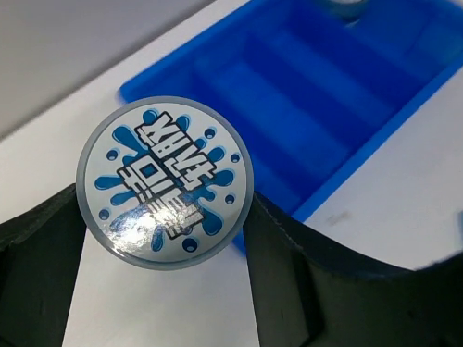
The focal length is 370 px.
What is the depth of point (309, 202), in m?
0.29
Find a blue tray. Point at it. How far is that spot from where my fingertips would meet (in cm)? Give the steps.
Where the fingertips would meet: at (164, 197), depth ≈ 14.9 cm
Blue tray: at (314, 88), depth ≈ 38.8 cm
Forward = object depth - fingertip depth = 38.8 - 14.9 = 23.9 cm
Right of the fingertips ≈ 15.0 cm
Down from the fingertips ≈ -9.0 cm
Distance = √(forward² + right² + down²) = √(23.9² + 15.0² + (-9.0)²) = 29.6 cm
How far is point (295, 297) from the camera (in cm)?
8.1
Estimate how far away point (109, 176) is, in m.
0.13
